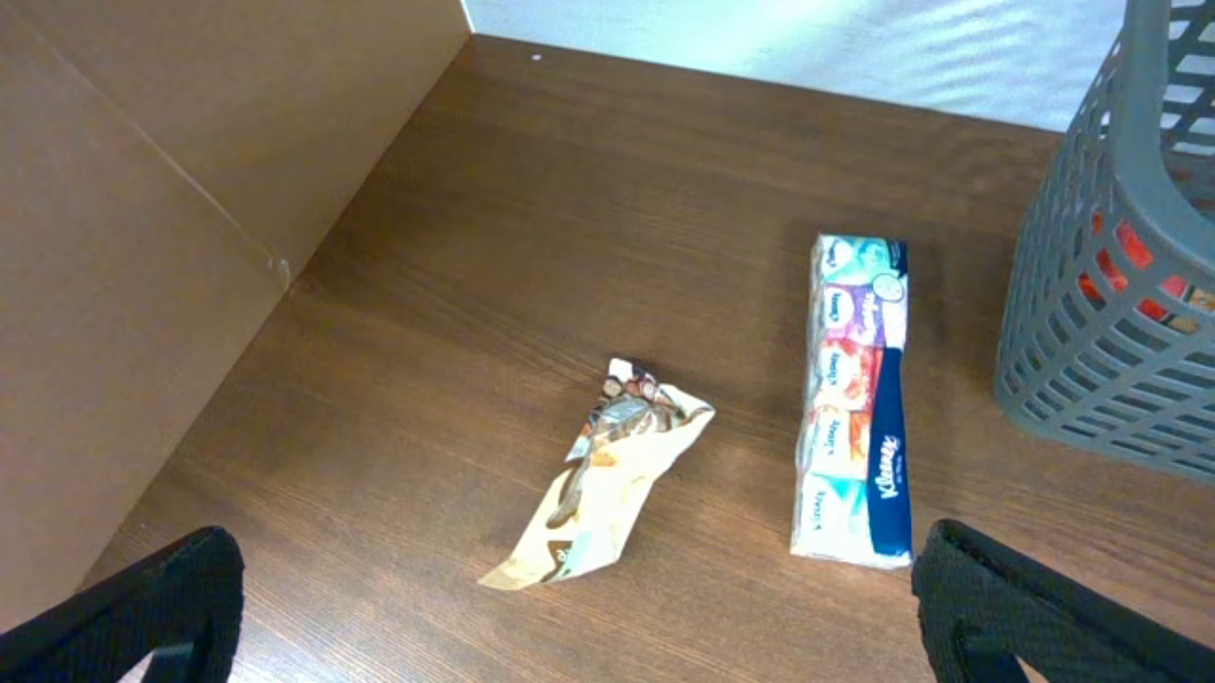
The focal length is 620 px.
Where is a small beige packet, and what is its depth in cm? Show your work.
Location: (648, 420)
Opposite edges: (547, 580), (664, 385)
Apparent span = sqrt((664 - 547)^2 + (580 - 385)^2) = 227 px
True span: about 17.4 cm
Distance = focal length * true span / apparent span = 620 * 17.4 / 227 = 47.5 cm
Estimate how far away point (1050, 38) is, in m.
0.55
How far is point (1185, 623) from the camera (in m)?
0.42
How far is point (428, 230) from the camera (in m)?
0.68
